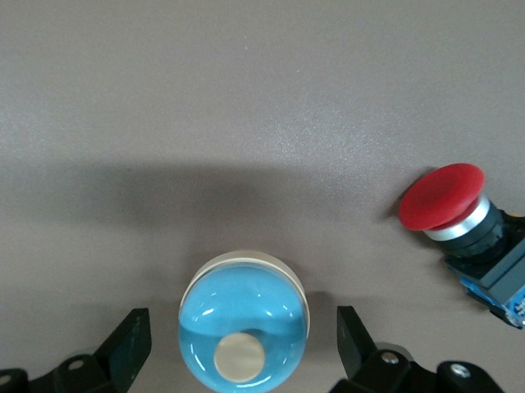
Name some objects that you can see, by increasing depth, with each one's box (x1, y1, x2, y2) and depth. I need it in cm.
1. blue round container: [179, 251, 309, 393]; 12.5 cm
2. red emergency stop button: [399, 163, 485, 231]; 12.8 cm

